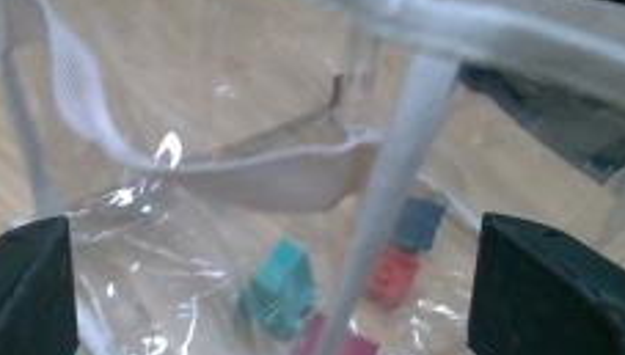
i need the depth for the spot at pixel column 183, row 301
Answer in cm. Leave out the unit.
29.4
Looking at this photo, what's the depth of the spot at pixel column 477, row 152 in cm? Leave out the unit.
45.9
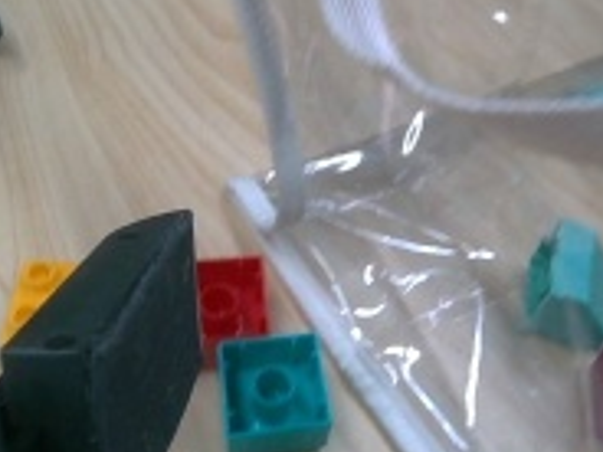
i need the depth for the spot at pixel column 394, row 345
Answer in cm. Leave out the unit.
25.4
Looking at this photo, what's the depth of the spot at pixel column 381, row 224 in cm? Leave out the unit.
28.7
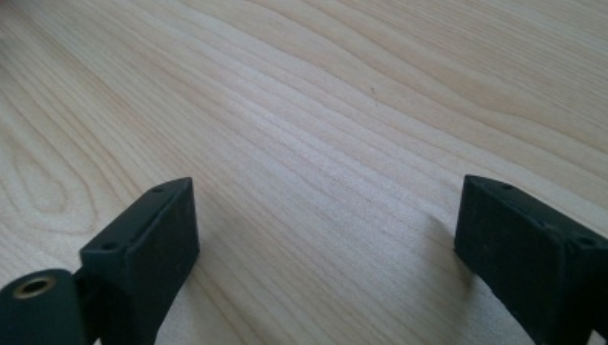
i need the depth for the spot at pixel column 501, row 28
Answer in cm. Leave out the unit.
15.2
Looking at this photo, what's the depth of the spot at pixel column 208, row 97 in cm? Leave out the unit.
13.0
